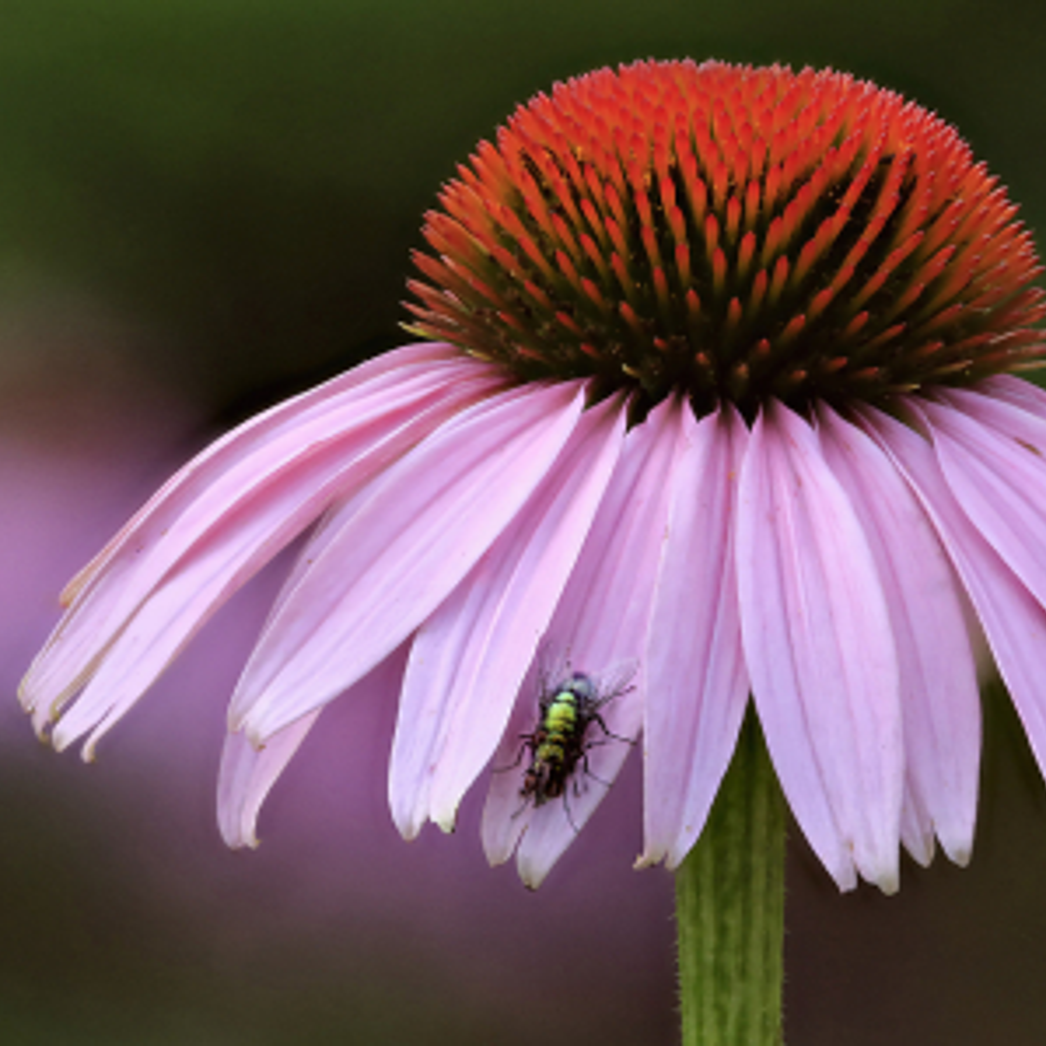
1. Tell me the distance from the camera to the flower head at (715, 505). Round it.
Roughly 11 centimeters
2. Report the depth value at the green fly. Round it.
Roughly 10 centimeters
